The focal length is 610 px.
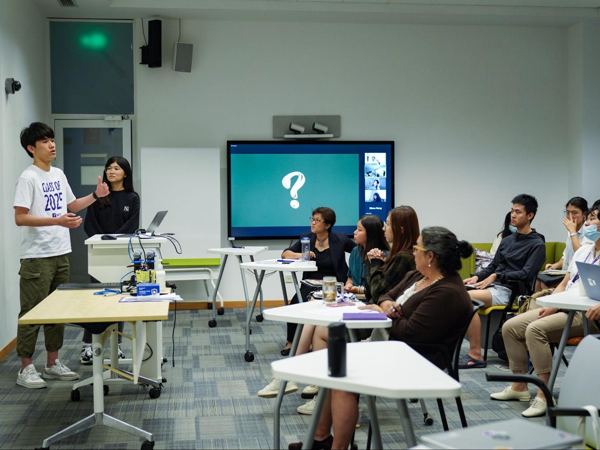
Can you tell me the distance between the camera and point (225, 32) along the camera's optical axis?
7.04 meters

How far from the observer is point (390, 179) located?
7255mm

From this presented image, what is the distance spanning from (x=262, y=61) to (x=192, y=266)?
2.51 metres

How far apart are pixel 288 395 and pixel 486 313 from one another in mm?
1837

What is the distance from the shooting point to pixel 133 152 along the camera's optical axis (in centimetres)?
706

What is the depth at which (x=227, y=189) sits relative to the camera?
709 cm

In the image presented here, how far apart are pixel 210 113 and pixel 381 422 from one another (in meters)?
4.57

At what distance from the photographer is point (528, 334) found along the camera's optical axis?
379cm

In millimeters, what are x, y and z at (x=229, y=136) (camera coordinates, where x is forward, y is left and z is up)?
(7103, 821, 1034)

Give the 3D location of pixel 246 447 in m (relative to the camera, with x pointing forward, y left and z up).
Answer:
(3.15, 0.28, -1.16)

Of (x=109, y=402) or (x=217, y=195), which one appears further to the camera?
(x=217, y=195)

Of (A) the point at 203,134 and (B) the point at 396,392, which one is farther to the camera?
(A) the point at 203,134

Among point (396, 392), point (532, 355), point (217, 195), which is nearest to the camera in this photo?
point (396, 392)

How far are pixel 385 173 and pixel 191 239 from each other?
241cm

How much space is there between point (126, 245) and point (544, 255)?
3.19 metres

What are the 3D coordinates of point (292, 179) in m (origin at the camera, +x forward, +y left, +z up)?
(7.15, 0.09, 0.54)

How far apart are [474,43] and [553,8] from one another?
94 centimetres

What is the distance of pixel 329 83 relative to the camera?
7.19 meters

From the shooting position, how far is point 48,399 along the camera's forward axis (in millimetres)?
3920

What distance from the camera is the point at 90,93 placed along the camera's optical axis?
276 inches

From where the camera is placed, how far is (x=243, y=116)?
7.11 meters

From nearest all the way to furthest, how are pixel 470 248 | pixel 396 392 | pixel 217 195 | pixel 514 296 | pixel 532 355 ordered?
pixel 396 392 → pixel 470 248 → pixel 532 355 → pixel 514 296 → pixel 217 195

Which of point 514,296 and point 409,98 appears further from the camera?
point 409,98
